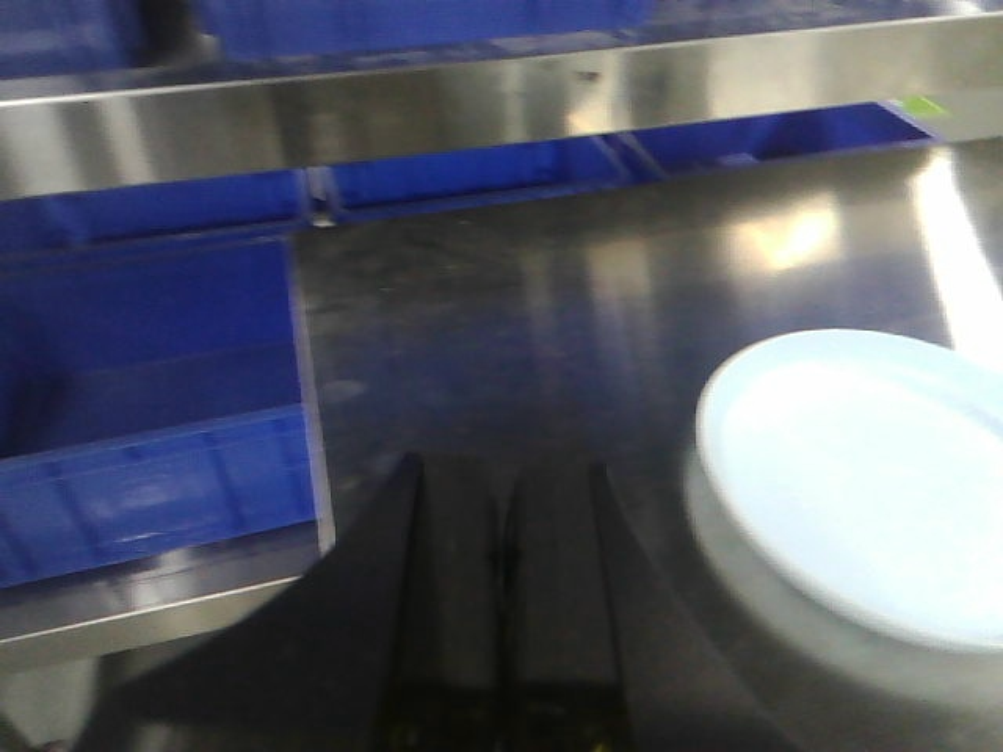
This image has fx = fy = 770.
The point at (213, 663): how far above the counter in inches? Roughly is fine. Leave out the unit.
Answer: 9
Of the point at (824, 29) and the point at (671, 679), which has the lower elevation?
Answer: point at (824, 29)
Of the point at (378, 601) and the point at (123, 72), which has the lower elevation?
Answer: point at (123, 72)
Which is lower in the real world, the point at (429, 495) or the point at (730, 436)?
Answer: point at (730, 436)
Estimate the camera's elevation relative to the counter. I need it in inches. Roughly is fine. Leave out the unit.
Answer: 11
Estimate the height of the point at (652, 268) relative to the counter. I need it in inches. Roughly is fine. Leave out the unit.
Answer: 0
